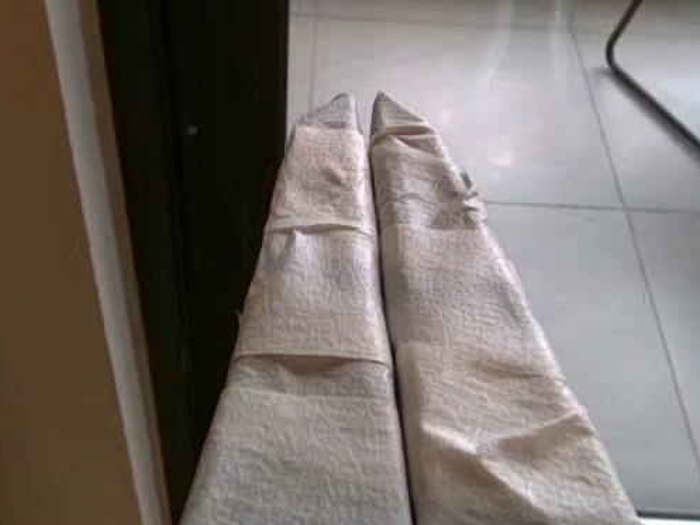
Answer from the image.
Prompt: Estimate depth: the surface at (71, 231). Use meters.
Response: About 0.581 meters

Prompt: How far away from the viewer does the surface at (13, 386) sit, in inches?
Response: About 27.5 inches

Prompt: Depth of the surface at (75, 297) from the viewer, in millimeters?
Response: About 627 millimeters

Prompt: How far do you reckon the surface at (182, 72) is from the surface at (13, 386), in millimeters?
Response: About 272 millimeters

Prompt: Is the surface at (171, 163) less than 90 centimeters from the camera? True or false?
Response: True

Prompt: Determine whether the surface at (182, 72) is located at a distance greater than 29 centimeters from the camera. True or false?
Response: True

